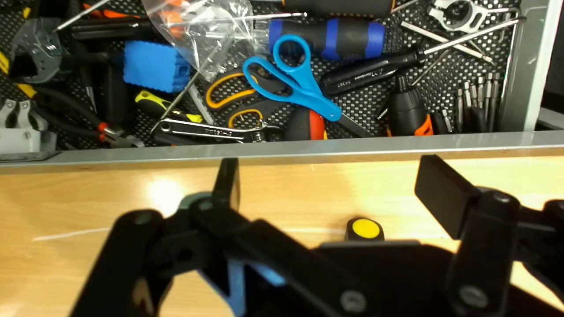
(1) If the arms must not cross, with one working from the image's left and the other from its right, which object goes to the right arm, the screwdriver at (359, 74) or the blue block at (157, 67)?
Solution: the screwdriver
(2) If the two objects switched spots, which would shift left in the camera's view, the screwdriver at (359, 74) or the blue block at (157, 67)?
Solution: the screwdriver
